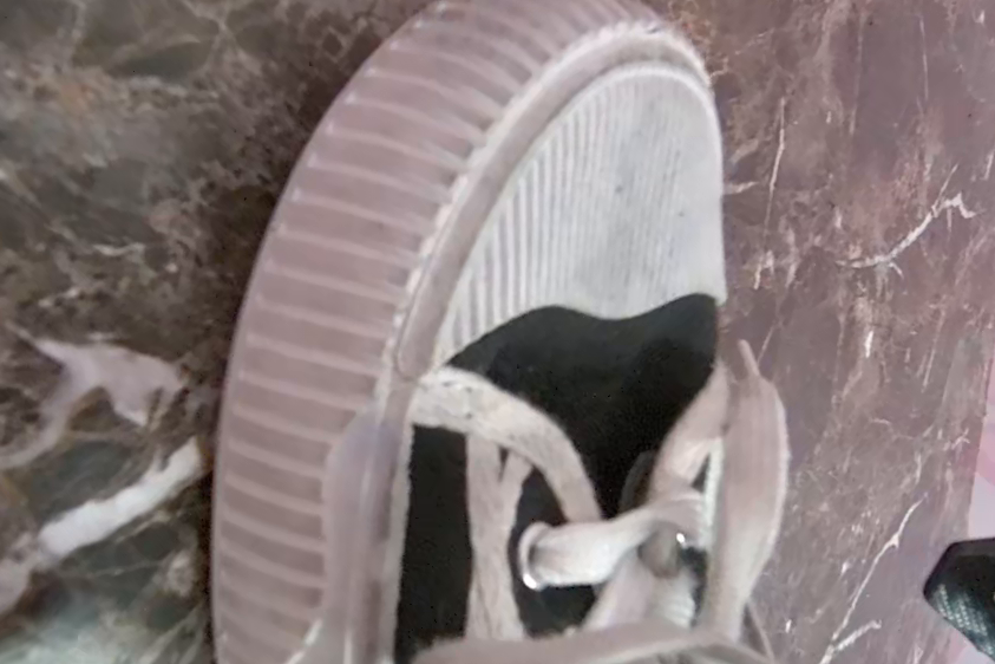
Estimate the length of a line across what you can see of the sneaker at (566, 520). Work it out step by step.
Real span ≈ 9.3 cm
Edges: (212, 572), (783, 489)
Apparent span = √((783 − 212)² + (572 − 489)²) = 577 px
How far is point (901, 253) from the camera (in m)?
0.364
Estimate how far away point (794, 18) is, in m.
0.245
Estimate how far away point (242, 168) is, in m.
0.117
